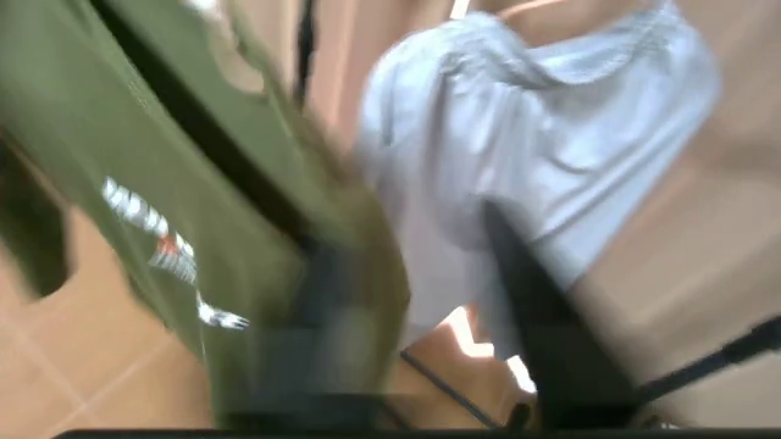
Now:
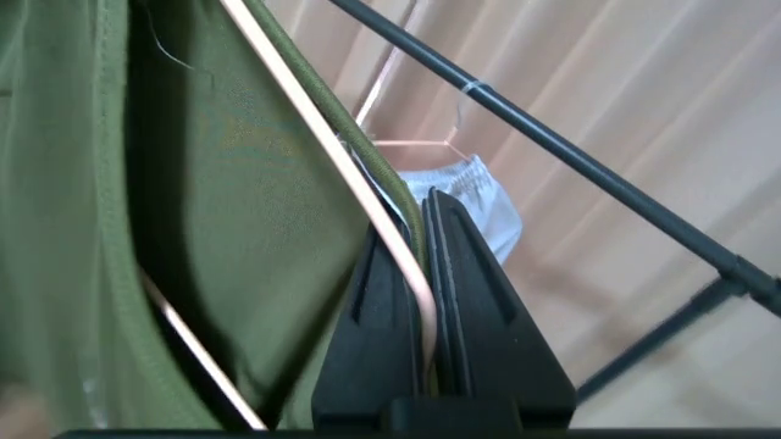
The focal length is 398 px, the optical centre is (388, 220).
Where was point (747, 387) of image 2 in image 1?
out of view
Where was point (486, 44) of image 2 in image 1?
out of view
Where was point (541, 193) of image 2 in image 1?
[743, 39]
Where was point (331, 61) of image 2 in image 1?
out of view
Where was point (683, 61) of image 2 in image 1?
out of view
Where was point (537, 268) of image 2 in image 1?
[727, 146]
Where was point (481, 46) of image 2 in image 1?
out of view
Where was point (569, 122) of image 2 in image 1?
out of view
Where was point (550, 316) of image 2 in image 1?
[743, 204]
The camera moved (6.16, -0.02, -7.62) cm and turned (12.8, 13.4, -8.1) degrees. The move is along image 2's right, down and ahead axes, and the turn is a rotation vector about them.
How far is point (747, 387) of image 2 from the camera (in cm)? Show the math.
Same point in image 1: out of view, so can't triangulate
Depth by eye ≈ 63.5 cm
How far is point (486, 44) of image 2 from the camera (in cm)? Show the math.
Same point in image 1: out of view, so can't triangulate
Depth by eye ≈ 59.0 cm
